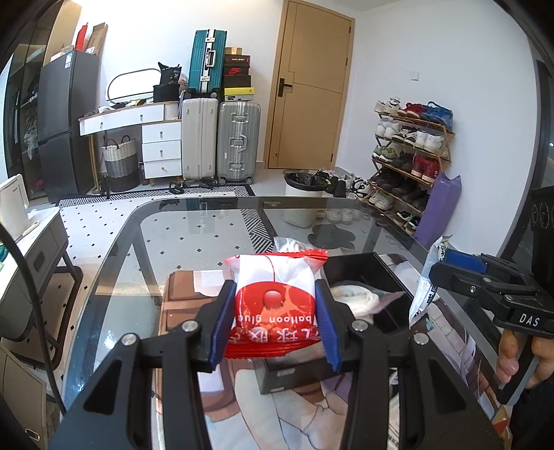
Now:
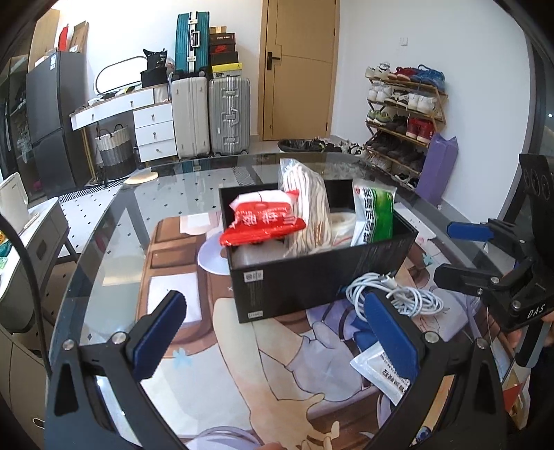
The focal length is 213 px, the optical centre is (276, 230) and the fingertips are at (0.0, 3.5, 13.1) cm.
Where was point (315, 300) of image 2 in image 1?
[328, 373]
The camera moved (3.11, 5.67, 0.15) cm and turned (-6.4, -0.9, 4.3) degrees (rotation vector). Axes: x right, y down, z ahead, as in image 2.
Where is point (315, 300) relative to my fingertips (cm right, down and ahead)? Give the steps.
Same point in image 1: (328, 373)
Lens distortion: too large to triangulate
Estimated depth ~ 18.3 cm
Right of the camera ~ 3.6 cm
Down from the camera ~ 6.4 cm
From the fingertips = (right, down, depth) - fingertips = (3.6, 6.4, 18.3) - (0.0, 3.5, 13.1) = (3.6, 2.9, 5.2) cm
Is that point where the fingertips would close? no
